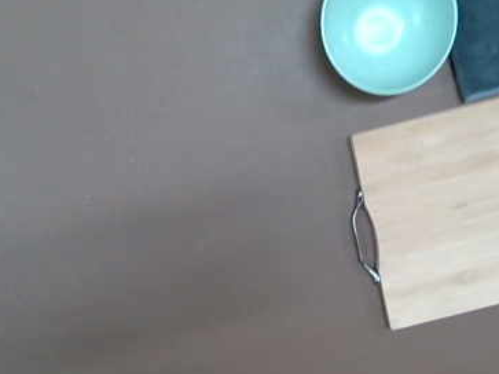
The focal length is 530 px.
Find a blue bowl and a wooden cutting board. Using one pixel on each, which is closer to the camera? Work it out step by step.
Blue bowl: at (388, 17), depth ≈ 54.5 cm
Wooden cutting board: at (470, 205), depth ≈ 60.4 cm
Compare the depths: 54.5 < 60.4
Closer: blue bowl
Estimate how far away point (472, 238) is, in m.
0.615
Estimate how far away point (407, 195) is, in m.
0.597
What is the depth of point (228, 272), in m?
0.620
